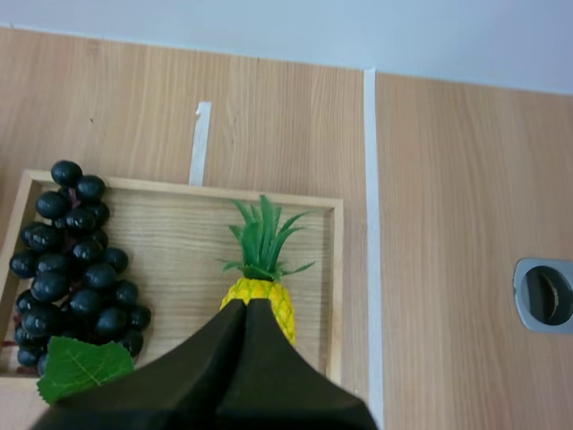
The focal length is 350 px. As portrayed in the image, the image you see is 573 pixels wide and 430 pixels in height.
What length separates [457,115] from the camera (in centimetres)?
36.5

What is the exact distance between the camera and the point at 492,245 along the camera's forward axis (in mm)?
334

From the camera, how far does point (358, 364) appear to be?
0.961 ft

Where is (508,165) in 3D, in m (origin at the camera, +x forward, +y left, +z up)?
(0.357, -0.227, 0.055)

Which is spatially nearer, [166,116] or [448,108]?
[166,116]

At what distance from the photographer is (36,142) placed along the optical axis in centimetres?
30.6

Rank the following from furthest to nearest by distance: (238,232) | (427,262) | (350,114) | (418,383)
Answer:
(350,114) → (427,262) → (418,383) → (238,232)

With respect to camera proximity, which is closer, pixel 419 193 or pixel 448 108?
pixel 419 193

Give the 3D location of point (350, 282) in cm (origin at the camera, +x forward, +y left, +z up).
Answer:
(30.9, -5.5, -5.7)

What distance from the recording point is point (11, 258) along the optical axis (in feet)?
0.79

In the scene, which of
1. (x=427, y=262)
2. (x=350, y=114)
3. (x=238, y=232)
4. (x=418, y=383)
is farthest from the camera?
(x=350, y=114)

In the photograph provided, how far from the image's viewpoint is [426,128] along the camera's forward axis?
35.6 cm

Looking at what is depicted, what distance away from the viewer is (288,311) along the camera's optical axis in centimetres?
24.3

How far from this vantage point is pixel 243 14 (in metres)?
0.30

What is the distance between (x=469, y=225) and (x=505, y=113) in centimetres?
13.9

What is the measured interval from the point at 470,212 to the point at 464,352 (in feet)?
0.43

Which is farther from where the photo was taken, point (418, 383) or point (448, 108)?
point (448, 108)

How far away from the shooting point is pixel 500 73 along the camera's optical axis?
0.36m

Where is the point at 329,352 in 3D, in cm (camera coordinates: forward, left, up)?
(27.4, -3.3, -10.6)

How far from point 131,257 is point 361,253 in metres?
0.20

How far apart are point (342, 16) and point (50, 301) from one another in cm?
31.6

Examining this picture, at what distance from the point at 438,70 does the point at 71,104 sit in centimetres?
36.5
